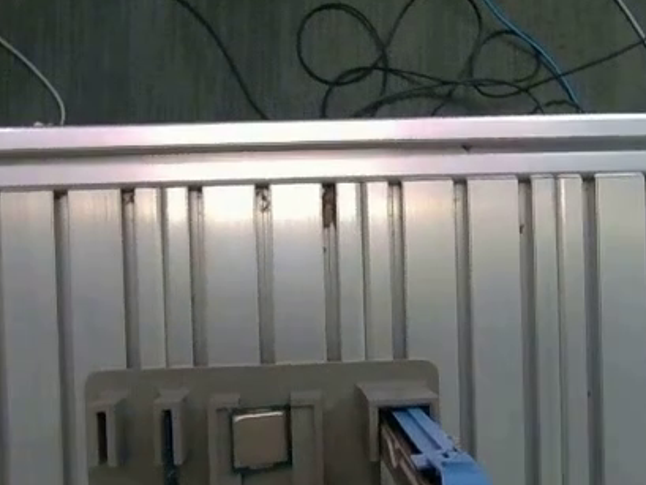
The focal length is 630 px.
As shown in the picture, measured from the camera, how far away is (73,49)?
1.21m

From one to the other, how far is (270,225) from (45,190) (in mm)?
137

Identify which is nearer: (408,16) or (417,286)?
(417,286)

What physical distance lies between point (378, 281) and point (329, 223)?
0.05 meters

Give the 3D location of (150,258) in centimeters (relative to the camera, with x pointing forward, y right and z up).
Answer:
(37.2, -10.3, -1.0)

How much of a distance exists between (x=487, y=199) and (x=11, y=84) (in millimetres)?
1110

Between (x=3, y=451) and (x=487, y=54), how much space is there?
1153mm

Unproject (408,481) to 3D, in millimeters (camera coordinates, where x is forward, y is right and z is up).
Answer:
(252, 35, -98)

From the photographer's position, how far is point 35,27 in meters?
1.21

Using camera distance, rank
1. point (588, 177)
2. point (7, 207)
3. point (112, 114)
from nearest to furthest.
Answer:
point (7, 207)
point (588, 177)
point (112, 114)

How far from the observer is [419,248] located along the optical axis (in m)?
0.38

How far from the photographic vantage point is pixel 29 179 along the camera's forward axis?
0.37 m

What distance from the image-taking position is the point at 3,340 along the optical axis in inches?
14.38

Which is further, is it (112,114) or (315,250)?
(112,114)

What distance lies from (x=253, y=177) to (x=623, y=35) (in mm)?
1181

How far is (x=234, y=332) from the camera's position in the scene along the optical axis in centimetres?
37.2

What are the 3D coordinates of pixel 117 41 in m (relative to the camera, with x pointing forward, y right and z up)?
(1.219, -0.395, 0.386)

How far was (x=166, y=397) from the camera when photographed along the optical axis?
1.138 ft

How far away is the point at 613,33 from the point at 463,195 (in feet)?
3.61

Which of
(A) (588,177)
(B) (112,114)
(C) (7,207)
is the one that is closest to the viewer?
(C) (7,207)

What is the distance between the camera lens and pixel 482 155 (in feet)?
1.27

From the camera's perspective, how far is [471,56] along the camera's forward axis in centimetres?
126.5

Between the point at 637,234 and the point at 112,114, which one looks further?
the point at 112,114
